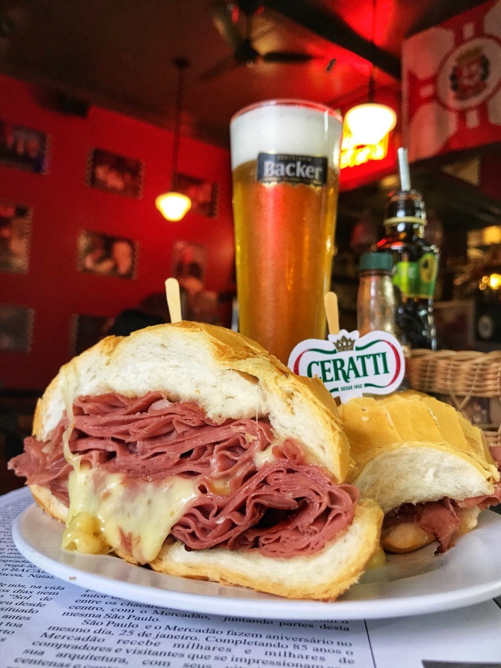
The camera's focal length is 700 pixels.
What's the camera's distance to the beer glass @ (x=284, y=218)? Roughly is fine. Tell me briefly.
Around 369 mm.
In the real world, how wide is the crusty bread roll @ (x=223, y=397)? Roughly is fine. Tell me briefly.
roughly 131 mm
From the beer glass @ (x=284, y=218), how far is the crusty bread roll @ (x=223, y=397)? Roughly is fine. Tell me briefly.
Around 128 mm, point to point.
